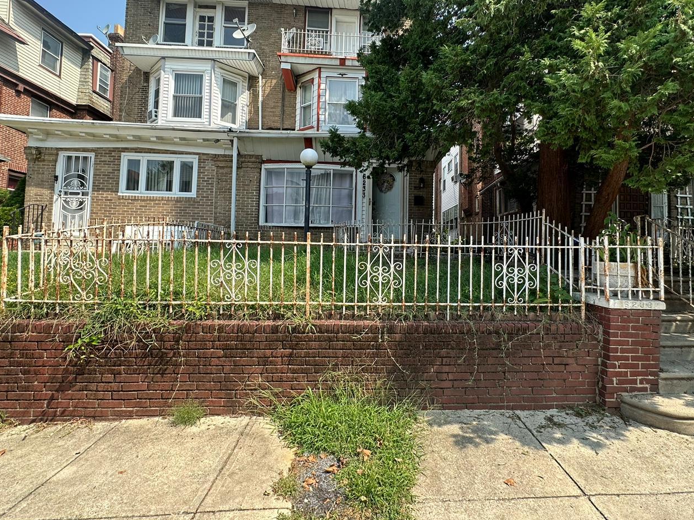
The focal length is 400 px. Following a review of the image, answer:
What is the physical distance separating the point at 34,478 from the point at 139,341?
1299 millimetres

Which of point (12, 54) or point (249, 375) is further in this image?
point (12, 54)

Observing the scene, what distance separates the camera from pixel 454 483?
10.5 feet

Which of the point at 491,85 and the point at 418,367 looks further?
the point at 491,85

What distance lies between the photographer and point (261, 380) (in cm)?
438

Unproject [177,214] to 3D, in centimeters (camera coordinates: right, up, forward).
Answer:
(-506, 140, 1252)

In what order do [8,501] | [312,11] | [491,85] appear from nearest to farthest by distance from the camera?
[8,501] < [491,85] < [312,11]

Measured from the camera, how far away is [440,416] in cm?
426

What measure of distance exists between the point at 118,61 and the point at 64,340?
47.8ft

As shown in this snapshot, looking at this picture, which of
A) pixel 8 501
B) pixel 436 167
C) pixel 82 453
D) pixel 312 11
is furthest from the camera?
pixel 312 11

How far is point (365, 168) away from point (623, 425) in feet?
19.3

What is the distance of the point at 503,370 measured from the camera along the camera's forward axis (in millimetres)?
4342

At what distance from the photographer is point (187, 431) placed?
13.7 feet

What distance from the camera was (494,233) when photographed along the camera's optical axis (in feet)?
32.1

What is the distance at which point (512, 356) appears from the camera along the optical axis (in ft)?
14.2

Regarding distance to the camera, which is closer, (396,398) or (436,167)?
(396,398)

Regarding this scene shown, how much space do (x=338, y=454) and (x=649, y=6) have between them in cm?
612

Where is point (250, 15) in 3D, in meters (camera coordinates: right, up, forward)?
(-3.48, 8.93, 14.38)

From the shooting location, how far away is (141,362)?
4386 millimetres

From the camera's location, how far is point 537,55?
558 centimetres

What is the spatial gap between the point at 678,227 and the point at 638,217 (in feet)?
3.92

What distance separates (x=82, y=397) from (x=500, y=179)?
10.9m

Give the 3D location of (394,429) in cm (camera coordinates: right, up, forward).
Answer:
(45, -156, 380)
